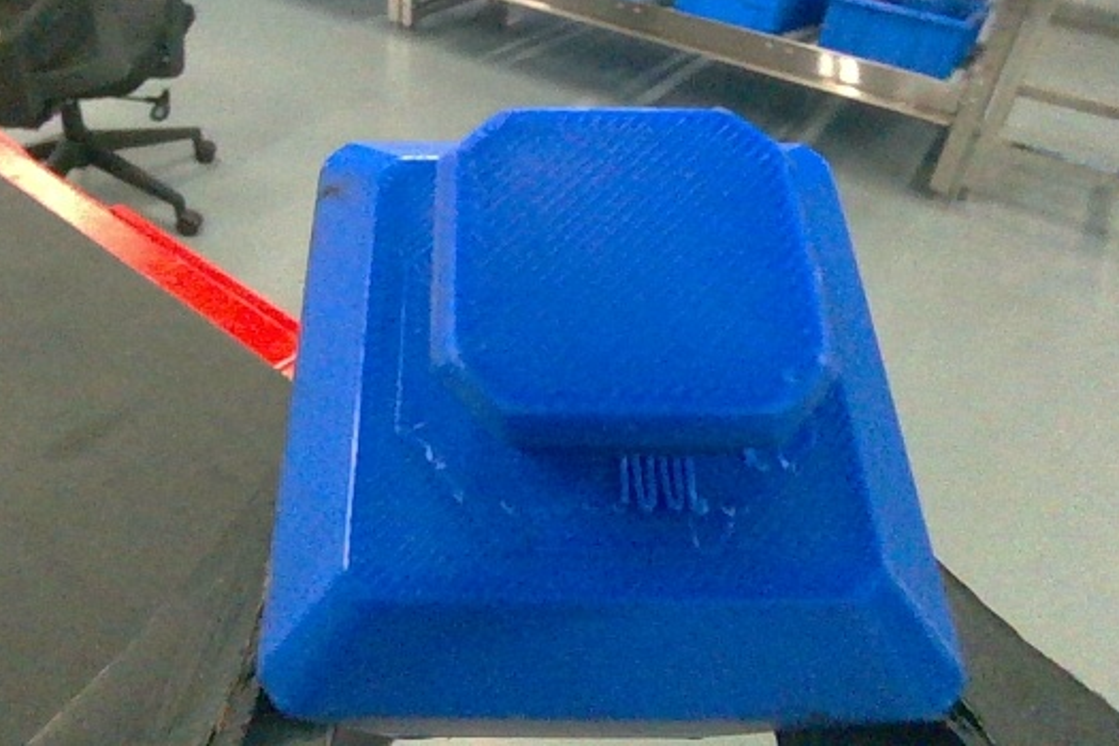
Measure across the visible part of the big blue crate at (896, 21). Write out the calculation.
Physical span ~ 37.1 cm
Edges: (829, 6), (974, 39)
Span in pixels = sqrt((974 - 829)**2 + (39 - 6)**2) = 149 px
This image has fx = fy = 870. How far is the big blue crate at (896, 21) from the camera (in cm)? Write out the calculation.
Distance = focal length * physical span / span in pixels = 870 * 37.1 / 149 = 216.6 cm
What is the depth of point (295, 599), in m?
0.062
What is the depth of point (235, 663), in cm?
6.3
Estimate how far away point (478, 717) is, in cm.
6.4
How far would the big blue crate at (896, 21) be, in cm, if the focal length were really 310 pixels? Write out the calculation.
Distance = focal length * physical span / span in pixels = 310 * 37.1 / 149 = 77.2 cm
